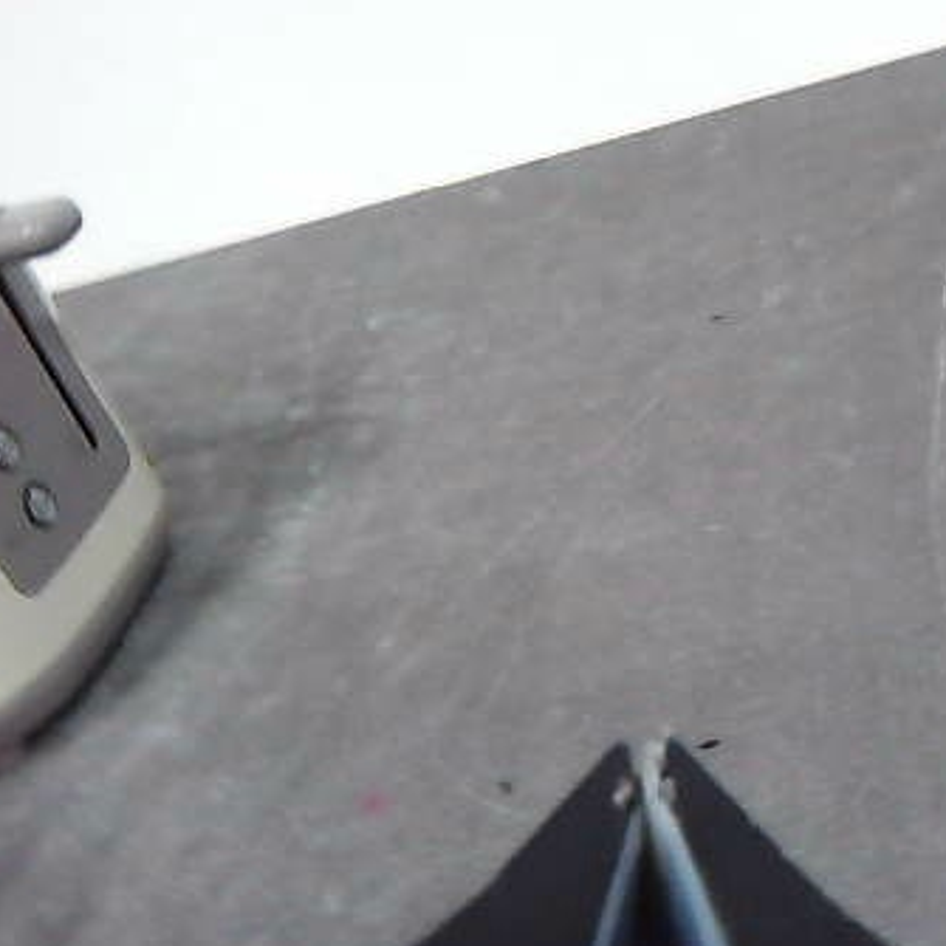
the grey lever button at (x=26, y=227) distance along gripper axis: 27 cm.
the grey lever button at (x=26, y=227) left or right of hand: Left.
Wrist-cam up/down from the gripper's centerline toward the grey lever button at (x=26, y=227): Up.
